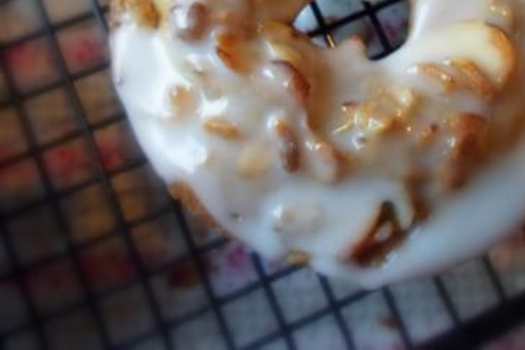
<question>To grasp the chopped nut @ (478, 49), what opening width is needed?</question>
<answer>10mm</answer>
